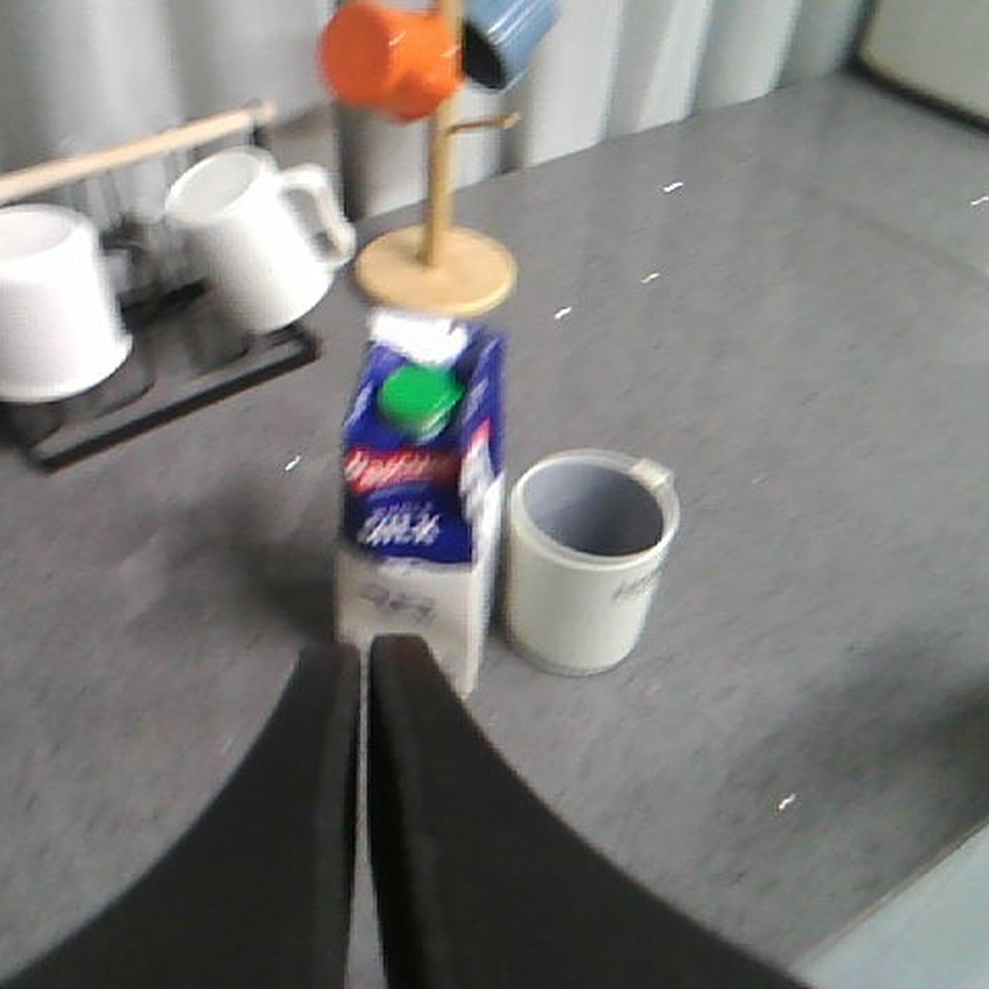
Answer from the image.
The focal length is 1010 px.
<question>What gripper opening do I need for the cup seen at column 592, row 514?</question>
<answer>Around 7.8 cm, I'd say.</answer>
